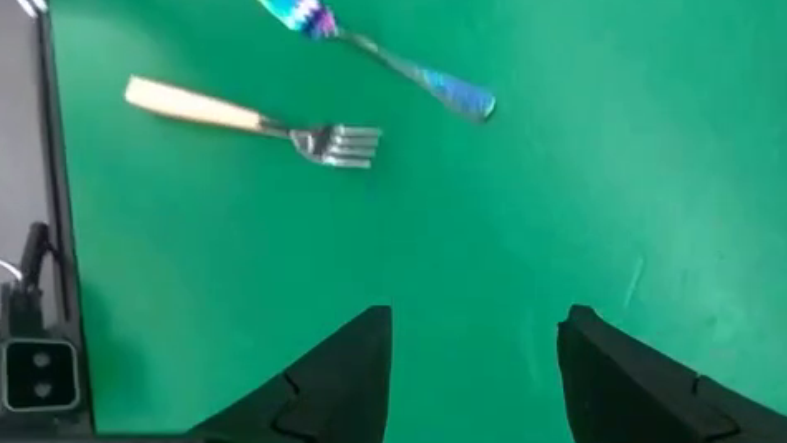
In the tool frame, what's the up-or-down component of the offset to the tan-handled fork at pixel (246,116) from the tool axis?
Target offset 0.8 centimetres up.
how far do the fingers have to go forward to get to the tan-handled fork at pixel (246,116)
Around 25.4 centimetres to go.
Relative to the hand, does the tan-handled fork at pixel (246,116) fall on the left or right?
Left.
